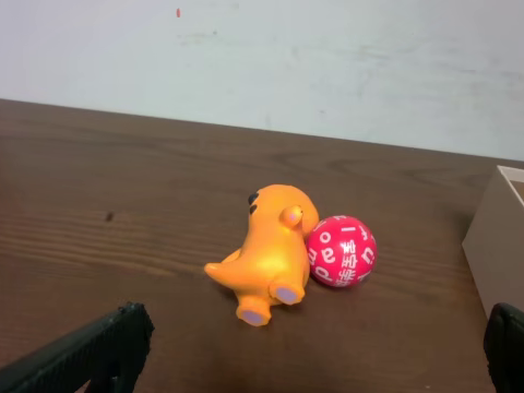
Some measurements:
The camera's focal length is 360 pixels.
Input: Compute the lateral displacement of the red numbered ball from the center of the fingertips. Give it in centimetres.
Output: Probably 2.5 cm to the right.
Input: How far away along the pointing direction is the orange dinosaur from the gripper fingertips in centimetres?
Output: That'd be 13.4 cm.
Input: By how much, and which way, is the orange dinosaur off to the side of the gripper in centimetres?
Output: 3.4 cm to the left to line up with the orange dinosaur.
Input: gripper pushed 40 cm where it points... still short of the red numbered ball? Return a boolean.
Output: False
